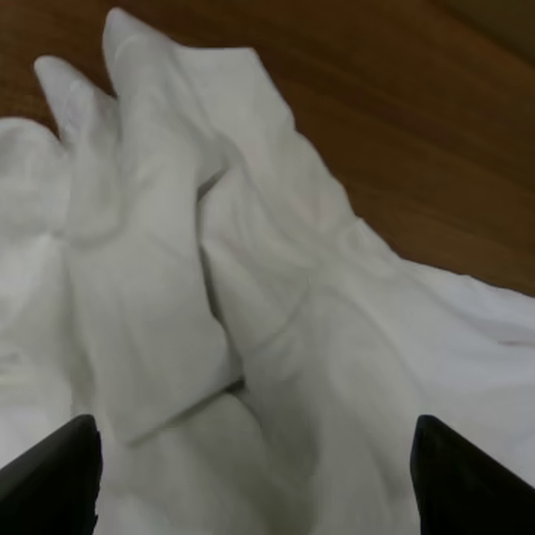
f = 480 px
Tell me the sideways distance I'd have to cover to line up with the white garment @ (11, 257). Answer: My estimate is 3.0 inches to the left.
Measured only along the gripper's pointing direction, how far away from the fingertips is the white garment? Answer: Close to 2.5 inches.
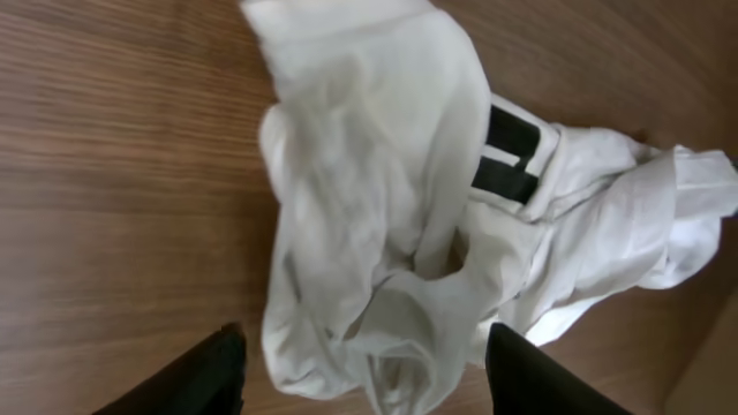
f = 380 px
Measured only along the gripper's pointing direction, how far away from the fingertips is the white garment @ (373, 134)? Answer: Close to 4.2 inches.
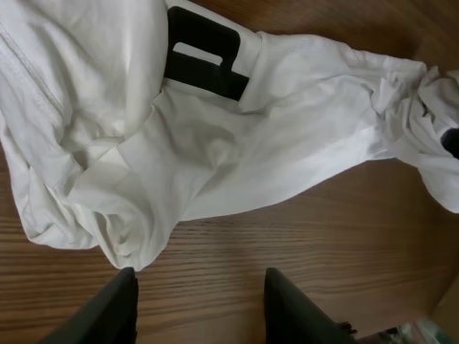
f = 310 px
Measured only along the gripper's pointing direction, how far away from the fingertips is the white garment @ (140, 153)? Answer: Close to 5.3 inches.
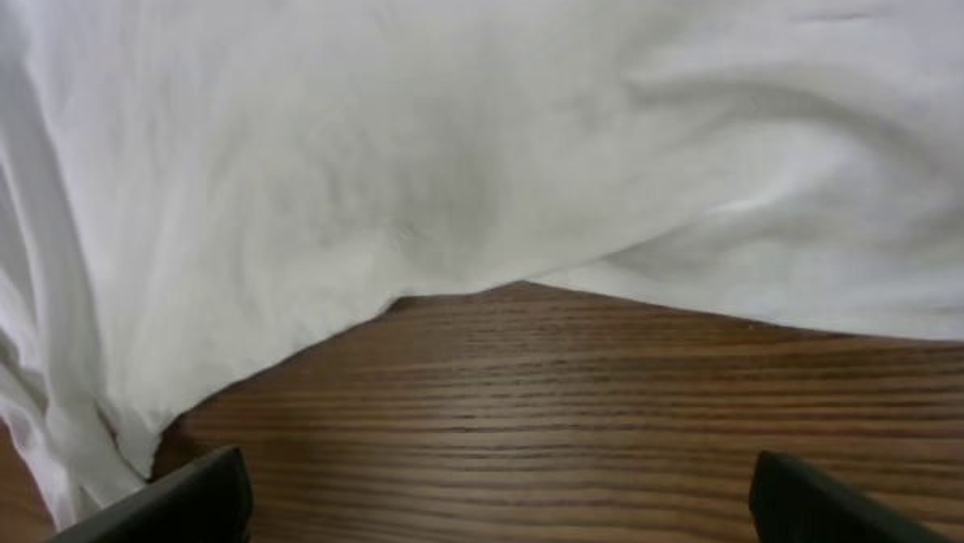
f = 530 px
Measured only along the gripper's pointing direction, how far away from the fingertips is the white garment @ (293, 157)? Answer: Close to 4.7 inches.
